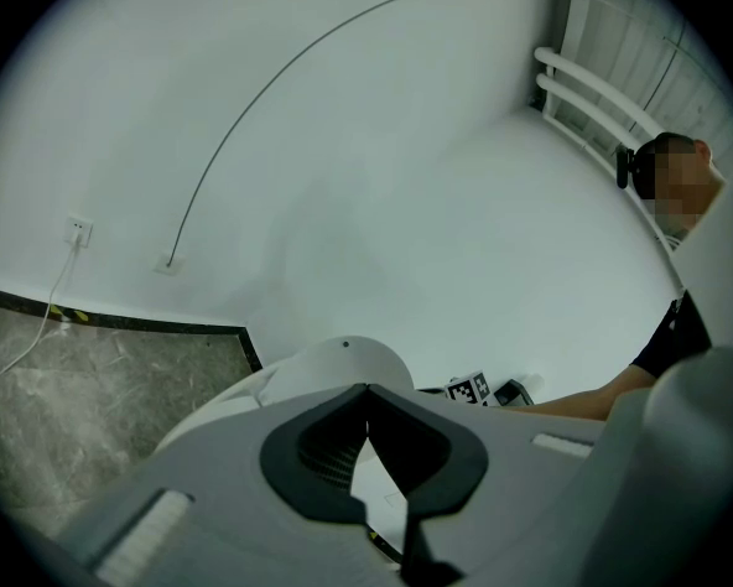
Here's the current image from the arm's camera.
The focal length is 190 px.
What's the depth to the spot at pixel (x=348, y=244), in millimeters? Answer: around 977 millimeters
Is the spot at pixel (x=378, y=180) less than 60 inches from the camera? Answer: yep
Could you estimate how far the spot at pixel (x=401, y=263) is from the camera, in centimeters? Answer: around 88.1 centimeters
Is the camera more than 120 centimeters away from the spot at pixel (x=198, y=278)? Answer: nope
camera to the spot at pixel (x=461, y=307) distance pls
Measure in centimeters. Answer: around 76.9 centimeters
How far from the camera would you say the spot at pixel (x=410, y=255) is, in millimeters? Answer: around 875 millimeters
